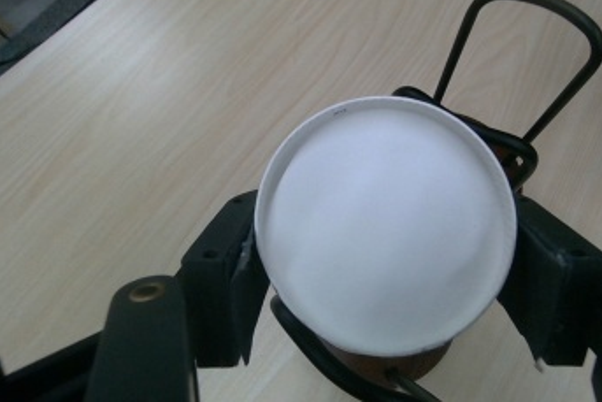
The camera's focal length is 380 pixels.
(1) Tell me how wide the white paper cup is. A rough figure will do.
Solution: 5 centimeters
